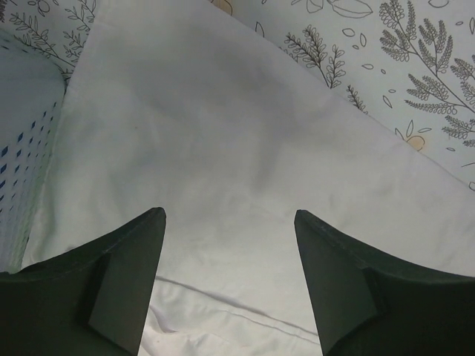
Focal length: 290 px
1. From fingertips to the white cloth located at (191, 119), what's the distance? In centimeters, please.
7.6
